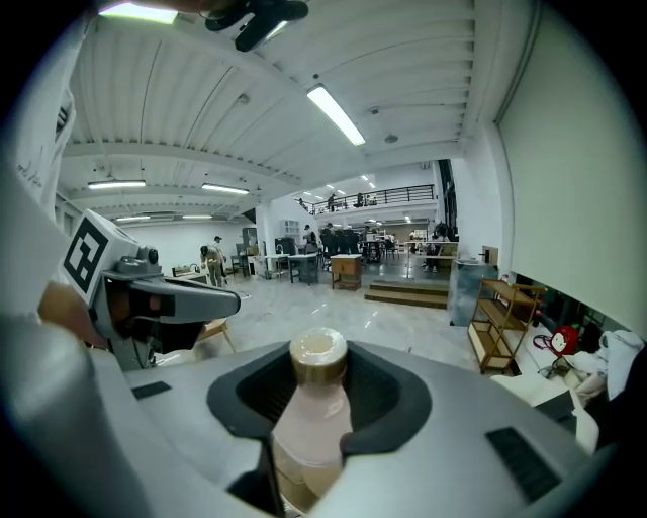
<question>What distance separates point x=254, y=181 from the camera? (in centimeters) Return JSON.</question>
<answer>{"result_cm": 345.5}</answer>
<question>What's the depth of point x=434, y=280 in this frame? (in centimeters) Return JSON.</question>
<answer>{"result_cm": 257.4}</answer>
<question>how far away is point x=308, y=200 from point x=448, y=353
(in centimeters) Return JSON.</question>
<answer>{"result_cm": 578.9}</answer>
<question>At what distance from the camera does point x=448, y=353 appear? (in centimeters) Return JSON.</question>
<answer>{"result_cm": 111.5}</answer>
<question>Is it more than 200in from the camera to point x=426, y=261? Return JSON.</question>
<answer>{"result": false}</answer>
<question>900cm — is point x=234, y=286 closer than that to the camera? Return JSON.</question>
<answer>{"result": true}</answer>
